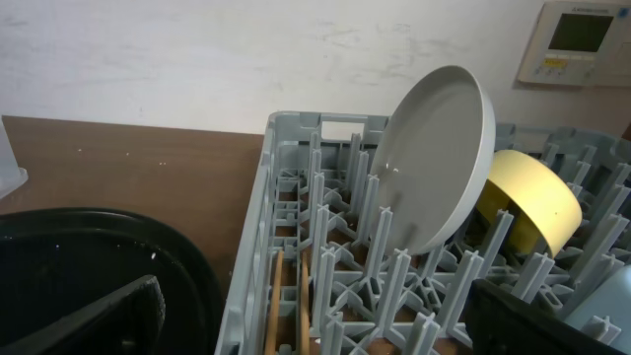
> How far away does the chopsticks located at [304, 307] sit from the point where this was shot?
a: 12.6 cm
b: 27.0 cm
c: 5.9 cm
b
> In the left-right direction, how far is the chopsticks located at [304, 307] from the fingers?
left by 0.8 cm
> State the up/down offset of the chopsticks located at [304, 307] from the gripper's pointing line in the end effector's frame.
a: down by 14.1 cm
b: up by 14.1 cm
a
